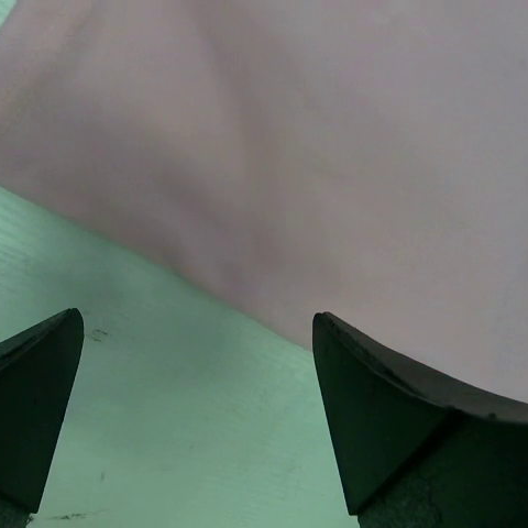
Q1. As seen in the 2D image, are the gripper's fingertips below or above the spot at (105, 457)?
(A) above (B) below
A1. A

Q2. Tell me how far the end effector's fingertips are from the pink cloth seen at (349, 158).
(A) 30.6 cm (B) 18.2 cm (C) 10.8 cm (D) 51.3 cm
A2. C

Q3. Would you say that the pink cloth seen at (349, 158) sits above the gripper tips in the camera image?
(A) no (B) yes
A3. B

